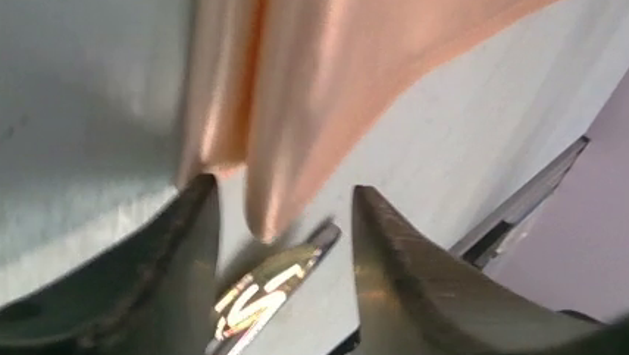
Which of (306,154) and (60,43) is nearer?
(60,43)

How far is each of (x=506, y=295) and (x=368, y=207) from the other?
40 mm

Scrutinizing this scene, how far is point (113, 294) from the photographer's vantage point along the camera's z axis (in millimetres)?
82

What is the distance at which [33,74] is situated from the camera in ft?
0.318

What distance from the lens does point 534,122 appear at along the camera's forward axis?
1.478 ft

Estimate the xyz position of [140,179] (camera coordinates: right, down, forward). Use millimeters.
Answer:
(-38, 0, 137)

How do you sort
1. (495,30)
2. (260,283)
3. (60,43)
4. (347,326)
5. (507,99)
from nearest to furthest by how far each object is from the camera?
(60,43), (260,283), (495,30), (507,99), (347,326)

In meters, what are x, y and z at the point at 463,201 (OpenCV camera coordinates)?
(0.100, 0.015, 0.432)

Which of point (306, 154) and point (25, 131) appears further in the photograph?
point (306, 154)

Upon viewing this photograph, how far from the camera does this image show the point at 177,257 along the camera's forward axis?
98mm

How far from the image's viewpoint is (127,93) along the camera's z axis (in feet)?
0.382

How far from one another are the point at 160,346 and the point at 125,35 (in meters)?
0.053

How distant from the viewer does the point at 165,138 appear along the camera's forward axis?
0.135 m

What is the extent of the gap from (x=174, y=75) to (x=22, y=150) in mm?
32

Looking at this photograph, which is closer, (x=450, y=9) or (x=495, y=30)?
(x=450, y=9)

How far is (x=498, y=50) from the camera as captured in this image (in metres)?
0.280

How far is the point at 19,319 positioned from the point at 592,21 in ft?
1.281

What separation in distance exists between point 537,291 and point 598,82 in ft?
1.350

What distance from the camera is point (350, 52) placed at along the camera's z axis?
152 mm

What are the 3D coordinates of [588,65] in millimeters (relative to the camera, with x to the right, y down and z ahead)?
(202, -84, 468)

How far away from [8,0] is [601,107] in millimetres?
695

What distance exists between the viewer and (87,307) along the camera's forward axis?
7.6 centimetres

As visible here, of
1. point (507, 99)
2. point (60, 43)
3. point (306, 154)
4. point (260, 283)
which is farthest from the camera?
point (507, 99)
